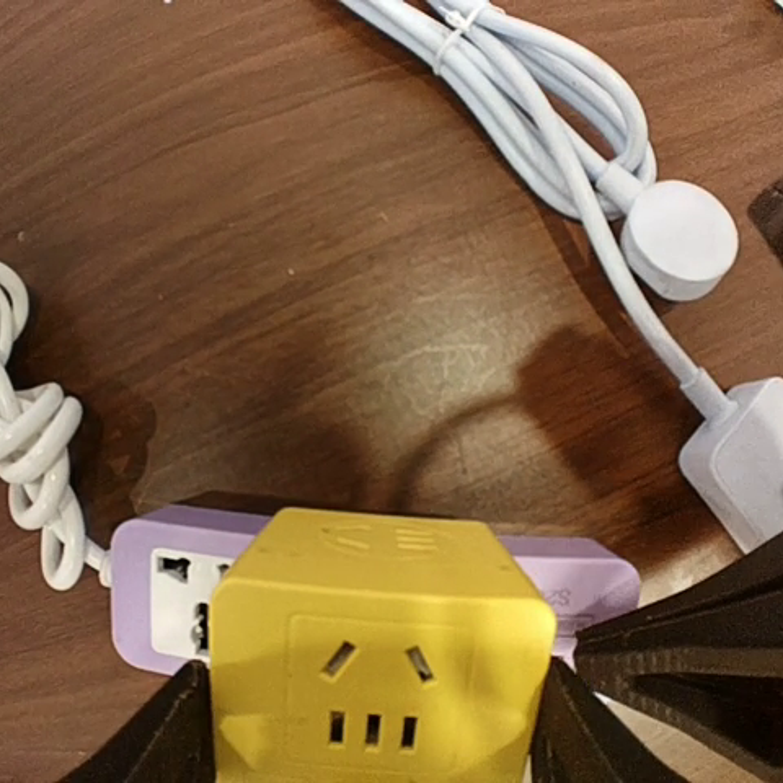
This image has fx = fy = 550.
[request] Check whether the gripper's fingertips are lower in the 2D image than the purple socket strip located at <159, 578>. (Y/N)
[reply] Y
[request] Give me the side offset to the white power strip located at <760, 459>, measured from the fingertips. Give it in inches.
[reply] right 4.9 in
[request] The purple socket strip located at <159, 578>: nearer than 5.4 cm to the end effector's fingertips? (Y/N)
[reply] N
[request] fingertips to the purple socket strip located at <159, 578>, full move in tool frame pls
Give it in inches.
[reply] left 2.5 in, then down 0.8 in, then forward 2.0 in
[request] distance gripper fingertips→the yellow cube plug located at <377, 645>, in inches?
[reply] 0.6 in
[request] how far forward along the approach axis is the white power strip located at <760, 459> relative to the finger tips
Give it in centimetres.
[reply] 6.3 cm
